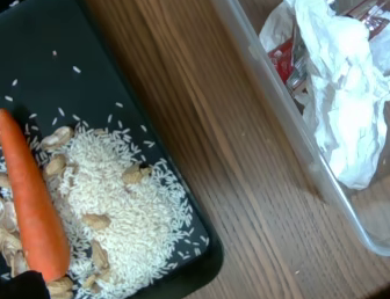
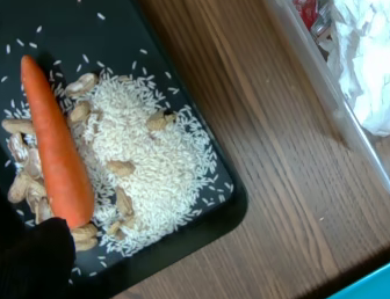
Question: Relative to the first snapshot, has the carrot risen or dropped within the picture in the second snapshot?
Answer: Risen

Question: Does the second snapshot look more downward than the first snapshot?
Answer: Yes

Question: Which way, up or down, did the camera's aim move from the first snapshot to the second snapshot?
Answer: Down

